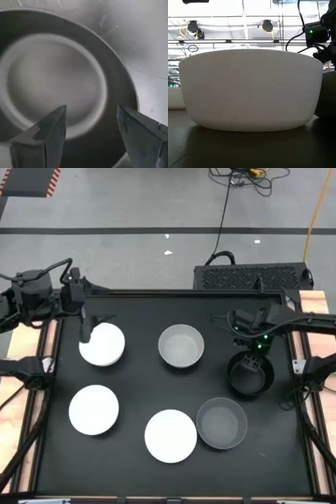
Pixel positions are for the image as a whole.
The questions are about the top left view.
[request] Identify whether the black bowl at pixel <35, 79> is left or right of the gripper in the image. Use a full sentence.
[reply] Horizontally, the black bowl at pixel <35, 79> is offset from the gripper to the left.
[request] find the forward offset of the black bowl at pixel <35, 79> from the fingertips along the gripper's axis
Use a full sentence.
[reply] Measured along the approach axis, the fingertips are short of the black bowl at pixel <35, 79> by 0.069 m.
